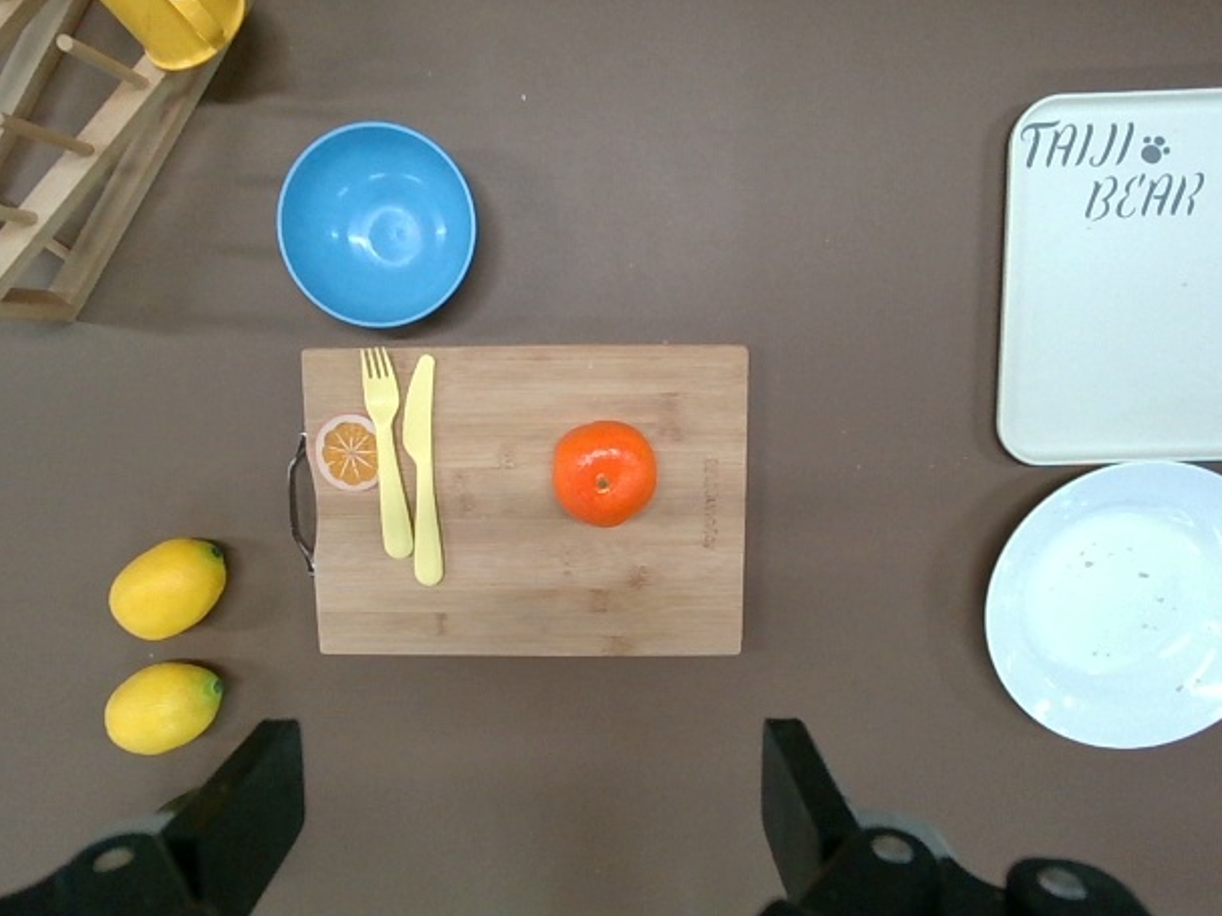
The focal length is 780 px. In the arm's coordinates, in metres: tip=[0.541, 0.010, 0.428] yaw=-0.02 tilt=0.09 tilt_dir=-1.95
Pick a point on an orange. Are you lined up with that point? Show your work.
Orange: pixel (602, 474)
Where the gripper would land: (587, 437)
Error right in the image ~ 0.010 m
Error up in the image ~ -0.022 m
Image right, in the arm's axes = (cos(yaw), sin(yaw)) = (cos(-0.02), sin(-0.02)) = (1.000, -0.020)
Image up, in the arm's axes = (-sin(yaw), cos(yaw)) = (0.020, 1.000)
Move = error right * image right + error up * image up = 0.010 * (1.000, -0.020) + (-0.022) * (0.020, 1.000) = (0.010, -0.022) m
Target = tip + move = (0.541, 0.010) + (0.010, -0.022) = (0.551, -0.012) m
Distance to move = sqrt(0.010**2 + (-0.022)**2) = 0.024 m
Lined up (within 0.02 m)? 0.024 >= 0.02, so no
